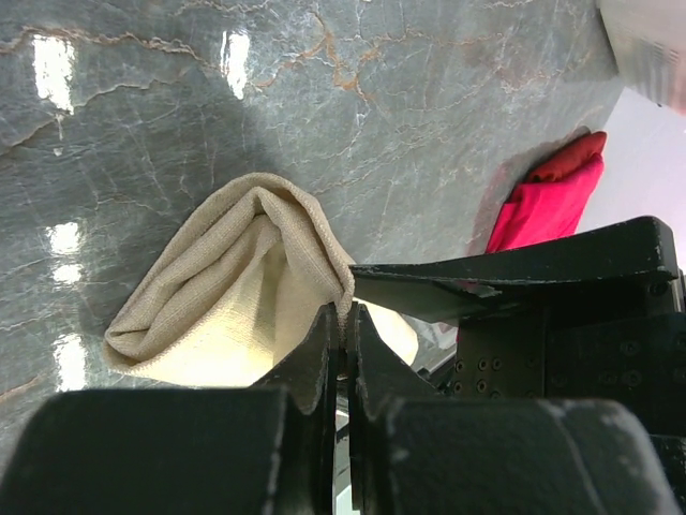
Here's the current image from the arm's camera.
(1) What is the forward (approach-axis) distance from the jaw tips to the beige napkin at (232, 295)? Round it. Tell me briefly.
Solution: The beige napkin at (232, 295): 1cm.
(2) Along the approach axis, how far is the red cloth at (541, 211) ahead of the jaws? Round it. Tell me briefly.
Solution: Around 25cm forward.
(3) how far is the beige napkin at (232, 295) off the gripper centerline, left or right? Round it. Tell me briefly.
Solution: Close to 4cm to the left.
(4) Quick one: lateral offset from the jaws to the red cloth at (541, 211)? Round it. Tell me briefly.
Solution: From here, 21cm to the right.
